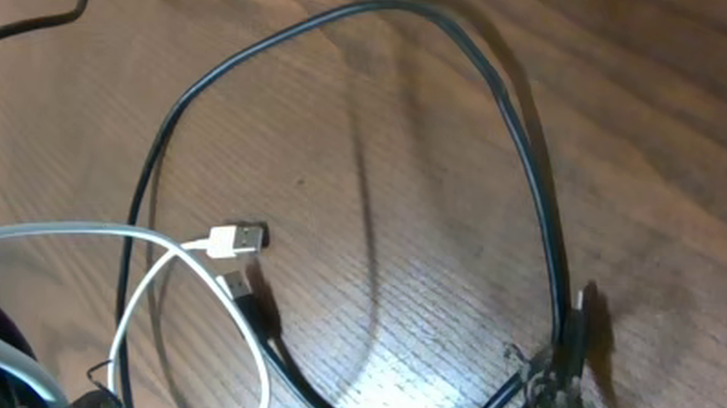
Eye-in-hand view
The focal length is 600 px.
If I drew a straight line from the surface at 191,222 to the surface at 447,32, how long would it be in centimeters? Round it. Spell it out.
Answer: Fifteen centimetres.
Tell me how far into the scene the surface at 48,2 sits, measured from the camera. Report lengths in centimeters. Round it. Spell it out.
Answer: Thirty-six centimetres.
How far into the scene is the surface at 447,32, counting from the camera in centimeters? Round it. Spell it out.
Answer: Twenty-four centimetres.
